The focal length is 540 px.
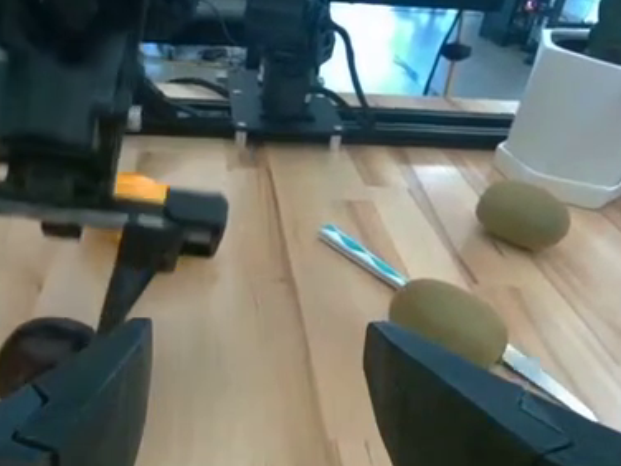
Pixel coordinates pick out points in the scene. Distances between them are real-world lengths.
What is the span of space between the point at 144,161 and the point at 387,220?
0.248m

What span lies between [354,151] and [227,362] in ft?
1.165

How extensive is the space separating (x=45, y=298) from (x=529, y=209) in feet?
1.273

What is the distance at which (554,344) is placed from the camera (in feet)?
1.283

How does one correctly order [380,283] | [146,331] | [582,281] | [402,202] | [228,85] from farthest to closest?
[228,85] → [402,202] → [582,281] → [380,283] → [146,331]

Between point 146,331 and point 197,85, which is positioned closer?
point 146,331

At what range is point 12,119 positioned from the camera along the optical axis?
211 mm

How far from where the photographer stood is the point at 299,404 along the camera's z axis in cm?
30.9

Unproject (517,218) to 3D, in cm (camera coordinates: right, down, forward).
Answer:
(16.8, -1.1, 47.7)

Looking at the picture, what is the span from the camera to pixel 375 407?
0.338 ft

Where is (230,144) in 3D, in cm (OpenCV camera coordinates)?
(-9.0, -9.8, 59.1)

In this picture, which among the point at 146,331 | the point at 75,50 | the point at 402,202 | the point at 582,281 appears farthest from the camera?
the point at 402,202

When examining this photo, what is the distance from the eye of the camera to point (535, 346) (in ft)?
1.268

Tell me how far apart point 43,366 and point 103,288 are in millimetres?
121

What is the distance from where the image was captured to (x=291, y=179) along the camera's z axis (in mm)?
542

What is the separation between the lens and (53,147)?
0.222 meters

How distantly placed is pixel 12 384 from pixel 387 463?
0.648ft

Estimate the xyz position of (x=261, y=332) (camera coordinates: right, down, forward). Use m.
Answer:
(-0.033, 0.066, 0.353)

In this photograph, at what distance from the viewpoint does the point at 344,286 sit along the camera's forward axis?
40.8cm

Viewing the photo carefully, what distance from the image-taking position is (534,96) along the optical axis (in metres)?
0.558

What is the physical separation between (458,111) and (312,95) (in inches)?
7.75

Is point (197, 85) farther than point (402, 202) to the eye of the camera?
Yes
